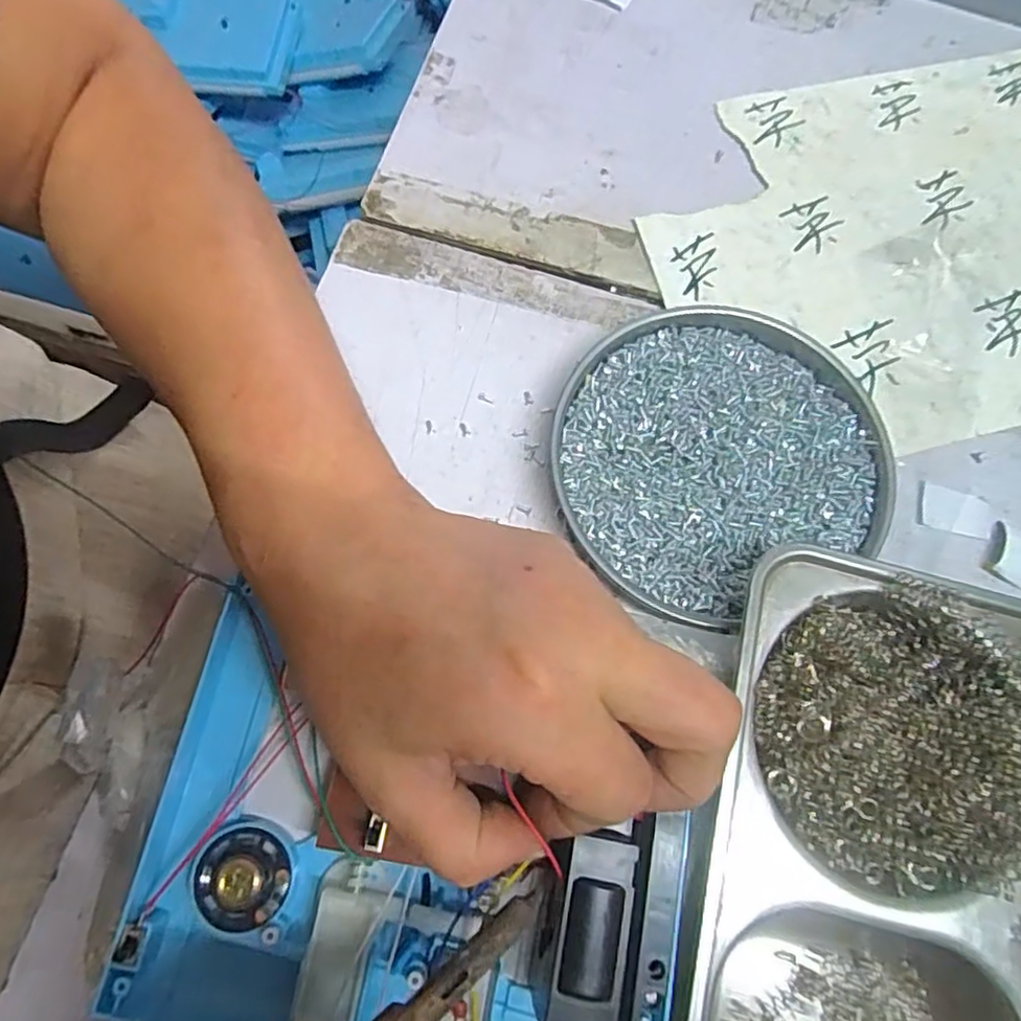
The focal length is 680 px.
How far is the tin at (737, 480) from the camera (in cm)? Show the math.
Endpoints: (548, 462), (894, 462)
True size ~ 14.6 cm
Apparent size = 894 - 548 = 346 px
Distance from the camera = focal length * true size / apparent size = 680 * 14.6 / 346 = 28.7 cm
